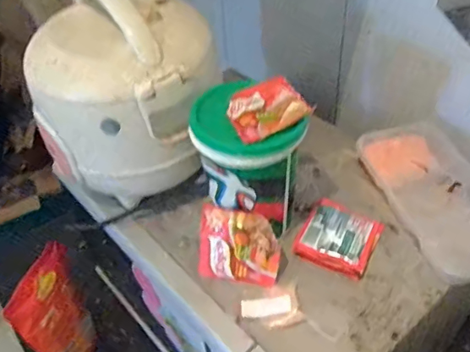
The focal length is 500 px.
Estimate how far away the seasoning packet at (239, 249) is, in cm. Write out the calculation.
Opposite edges: (204, 204), (272, 285)
True span ~ 10.9 cm
Span in the image = sqrt((272 - 204)**2 + (285 - 204)**2) = 106 px
Depth = focal length * true span / span in the image = 500 * 10.9 / 106 = 51.4 cm
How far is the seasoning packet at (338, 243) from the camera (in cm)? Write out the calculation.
Opposite edges: (303, 223), (371, 254)
True span ~ 8.2 cm
Span in the image = sqrt((371 - 303)**2 + (254 - 223)**2) = 75 px
Depth = focal length * true span / span in the image = 500 * 8.2 / 75 = 54.7 cm
